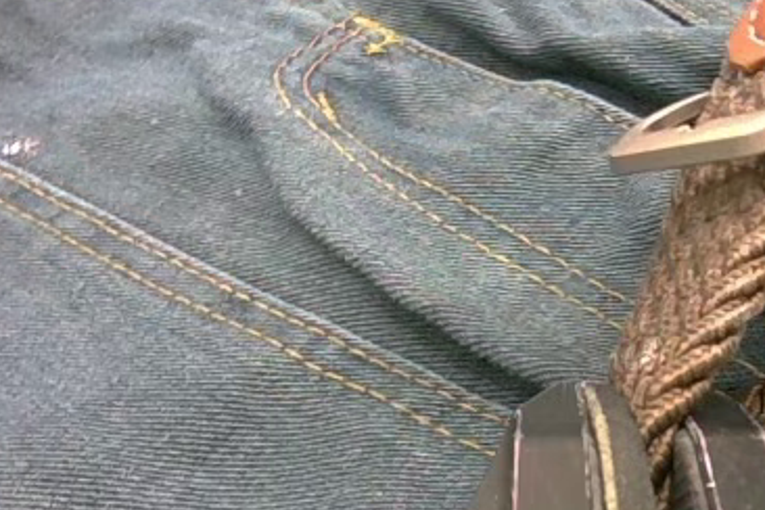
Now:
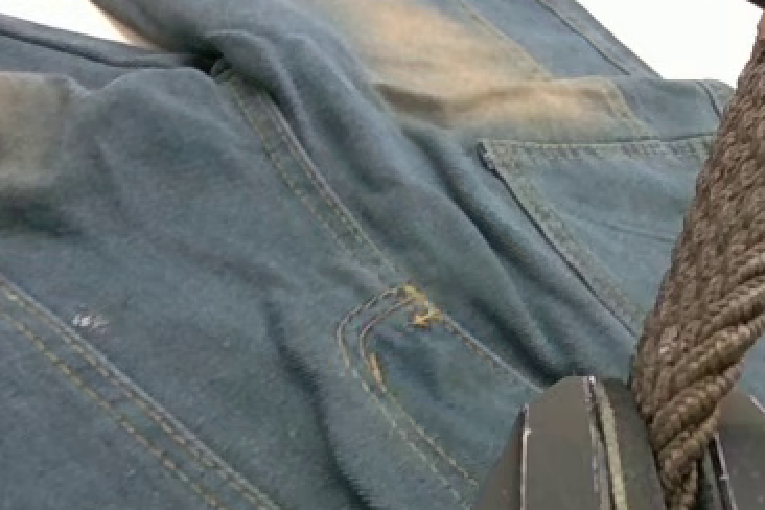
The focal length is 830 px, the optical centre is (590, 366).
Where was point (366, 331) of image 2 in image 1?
[311, 71]
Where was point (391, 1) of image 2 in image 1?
out of view
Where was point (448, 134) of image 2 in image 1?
out of view
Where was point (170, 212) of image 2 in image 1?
[87, 14]
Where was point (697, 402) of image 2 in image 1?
moved
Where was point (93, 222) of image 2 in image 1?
[6, 48]
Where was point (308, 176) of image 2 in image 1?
out of view
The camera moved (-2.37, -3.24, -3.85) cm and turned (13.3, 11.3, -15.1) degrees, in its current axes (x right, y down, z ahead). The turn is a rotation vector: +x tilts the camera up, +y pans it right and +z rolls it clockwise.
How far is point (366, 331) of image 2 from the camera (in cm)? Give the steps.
In image 1: (311, 71)
Lens distortion: small
Corrected for the turn = (311, 71) rotated by (-13.3, -11.3, 15.1) degrees = (206, 175)
Parallax in x = 206 - 366 = -160 px
Pixels from centre = 206 - 590 = -384 px
Depth = (focal length * move right - pixels from centre * move ahead) / parallax = (830 * (-2.37) - (-384) * (-3.85)) / (-160) = (-1967.1 - 1478.4) / (-160) = -3445.5 / (-160) = 21.5 cm
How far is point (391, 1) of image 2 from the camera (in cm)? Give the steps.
In image 1: out of view, so can't triangulate
Depth: about 42.9 cm
